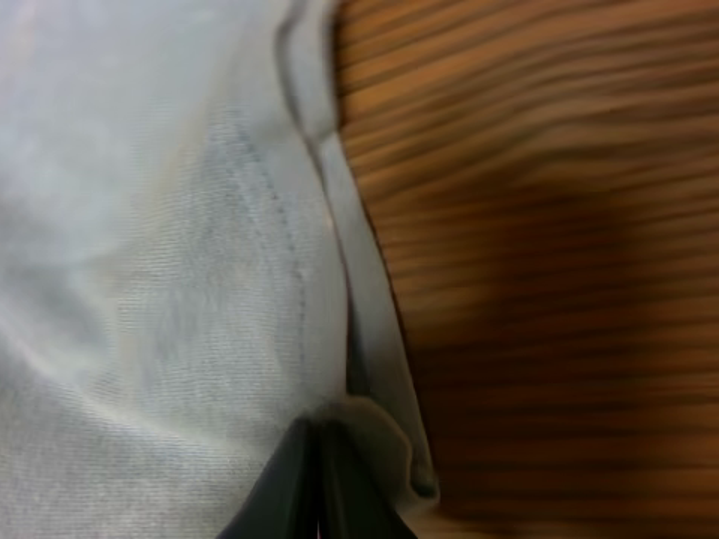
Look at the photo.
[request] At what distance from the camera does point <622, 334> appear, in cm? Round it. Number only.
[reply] 8
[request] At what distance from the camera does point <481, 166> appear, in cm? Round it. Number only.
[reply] 9
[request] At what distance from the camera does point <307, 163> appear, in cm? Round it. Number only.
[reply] 9
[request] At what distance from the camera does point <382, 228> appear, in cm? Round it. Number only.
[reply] 9
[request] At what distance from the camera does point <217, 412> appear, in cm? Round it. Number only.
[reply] 10
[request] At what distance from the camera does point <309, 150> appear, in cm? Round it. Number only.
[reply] 9
